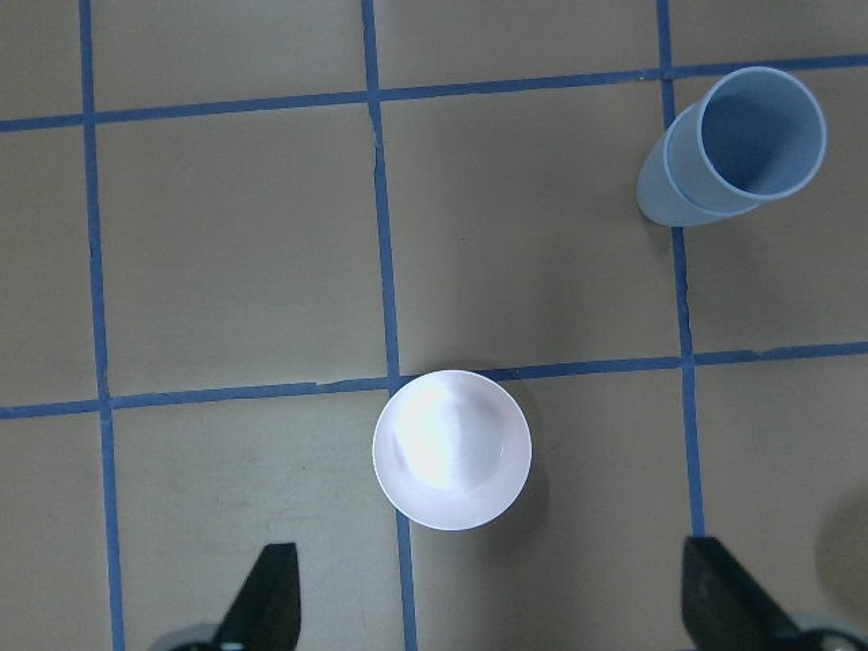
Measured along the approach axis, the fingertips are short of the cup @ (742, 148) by 30.2 cm.
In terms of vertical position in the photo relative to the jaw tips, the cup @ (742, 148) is further up.
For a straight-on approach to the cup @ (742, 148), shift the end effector 19.9 cm right and 15.1 cm up.
